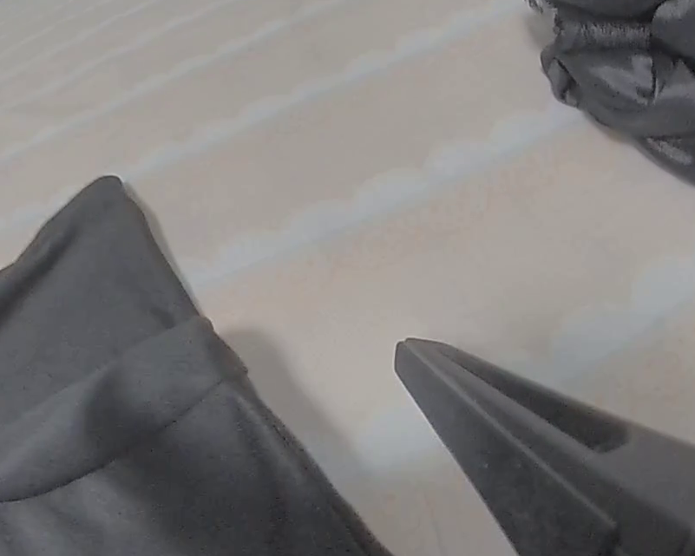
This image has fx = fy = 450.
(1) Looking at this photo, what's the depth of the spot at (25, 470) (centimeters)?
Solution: Around 11.7 cm.
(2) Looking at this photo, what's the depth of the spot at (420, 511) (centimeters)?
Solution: Around 11.9 cm.
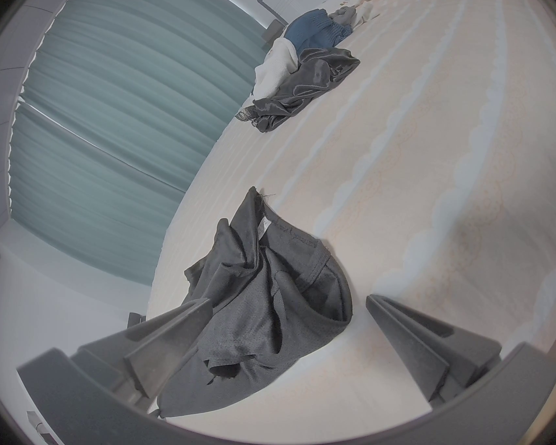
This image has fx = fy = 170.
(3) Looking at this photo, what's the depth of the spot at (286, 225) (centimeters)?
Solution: Around 17.6 cm.
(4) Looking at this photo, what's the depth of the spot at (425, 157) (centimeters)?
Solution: Around 8.7 cm.
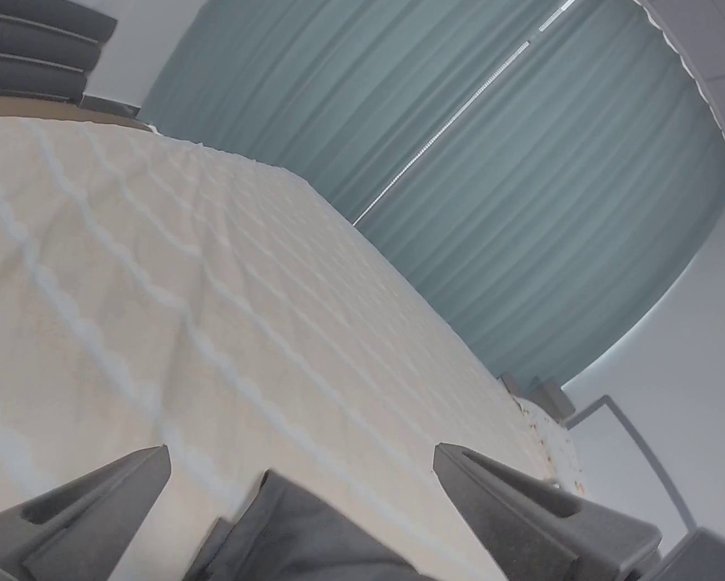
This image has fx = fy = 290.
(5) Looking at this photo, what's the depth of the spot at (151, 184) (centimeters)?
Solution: Around 30.1 cm.
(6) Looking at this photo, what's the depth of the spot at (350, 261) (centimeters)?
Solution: Around 73.9 cm.
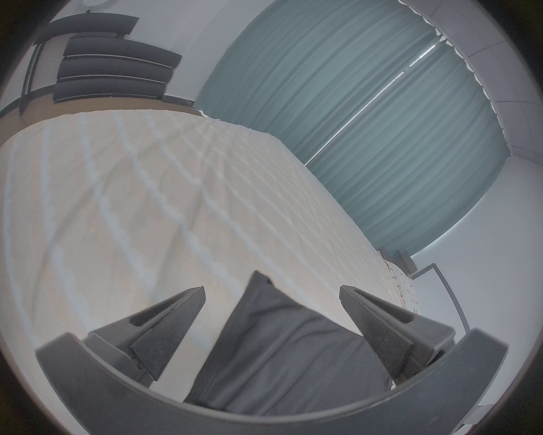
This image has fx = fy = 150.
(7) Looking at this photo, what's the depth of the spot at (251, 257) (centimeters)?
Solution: Around 23.4 cm.
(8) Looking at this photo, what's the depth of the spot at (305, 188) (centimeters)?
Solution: Around 69.3 cm.
